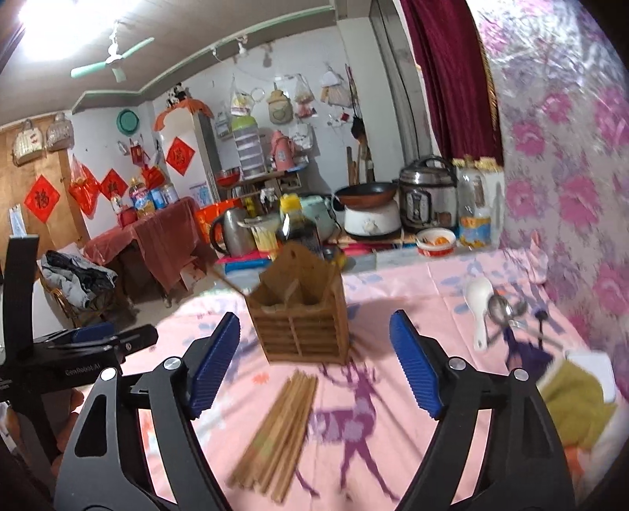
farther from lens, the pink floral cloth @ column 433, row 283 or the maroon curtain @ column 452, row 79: maroon curtain
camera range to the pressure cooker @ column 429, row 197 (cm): 78.4
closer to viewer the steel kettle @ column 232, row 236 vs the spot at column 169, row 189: steel kettle @ column 232, row 236
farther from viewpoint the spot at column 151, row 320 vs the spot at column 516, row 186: spot at column 151, row 320
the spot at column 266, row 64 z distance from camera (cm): 194.4
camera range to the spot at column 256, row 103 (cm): 214.0
